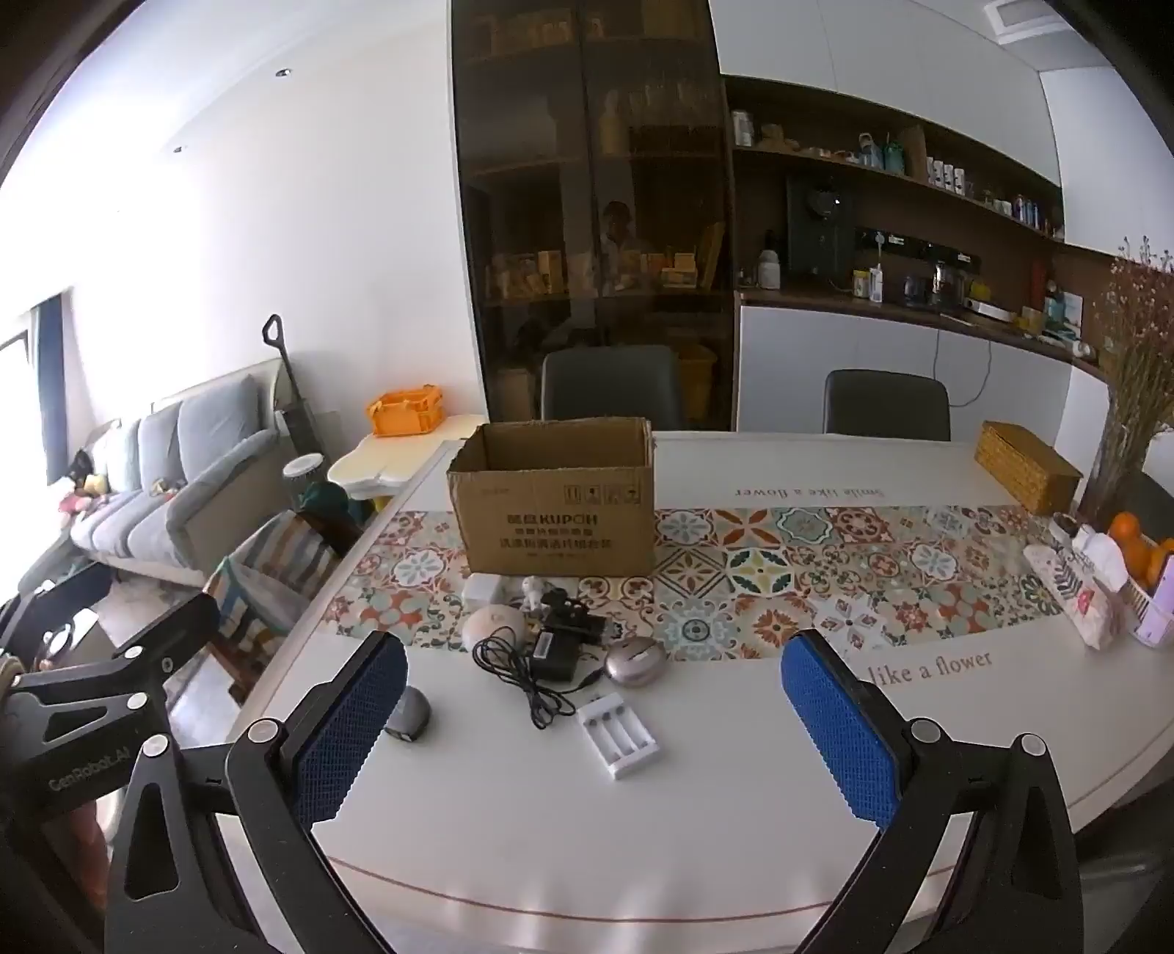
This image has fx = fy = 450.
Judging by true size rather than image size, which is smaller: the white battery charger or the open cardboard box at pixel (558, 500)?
the white battery charger

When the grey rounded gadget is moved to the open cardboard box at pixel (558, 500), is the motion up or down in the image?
up

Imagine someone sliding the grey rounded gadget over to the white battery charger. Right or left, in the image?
right

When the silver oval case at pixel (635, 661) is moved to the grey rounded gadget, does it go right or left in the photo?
left

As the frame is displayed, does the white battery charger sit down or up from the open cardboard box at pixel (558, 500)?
down

